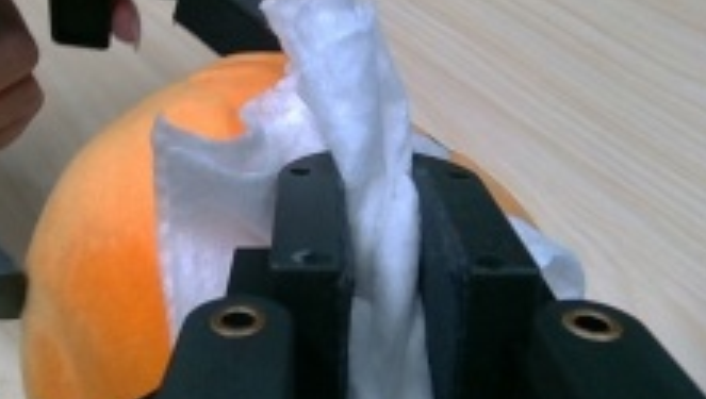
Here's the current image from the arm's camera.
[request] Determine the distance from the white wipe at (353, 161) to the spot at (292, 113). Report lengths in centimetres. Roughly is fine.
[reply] 2
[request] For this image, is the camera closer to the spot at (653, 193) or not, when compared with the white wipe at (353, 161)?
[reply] no
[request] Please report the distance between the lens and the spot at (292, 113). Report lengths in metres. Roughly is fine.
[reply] 0.11
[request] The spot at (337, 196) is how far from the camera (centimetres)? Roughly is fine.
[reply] 9
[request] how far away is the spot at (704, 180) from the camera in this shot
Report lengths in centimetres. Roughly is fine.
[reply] 28
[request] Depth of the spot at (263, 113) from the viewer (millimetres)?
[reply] 115
